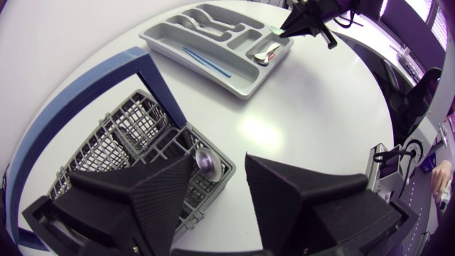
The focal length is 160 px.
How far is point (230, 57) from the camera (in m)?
0.348
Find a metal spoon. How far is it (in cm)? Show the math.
Location: (207, 158)
Endpoints: (201, 147), (218, 181)
Apparent size = √((218 − 201)² + (181 − 147)²) = 38 px
Actual size ≈ 2.5 cm
Distance from the camera = focal length × actual size ÷ apparent size = 160 × 2.5 ÷ 38 = 10.5 cm
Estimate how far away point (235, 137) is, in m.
0.276
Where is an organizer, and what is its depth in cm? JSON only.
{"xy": [212, 28], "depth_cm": 46.4}
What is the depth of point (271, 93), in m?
0.329
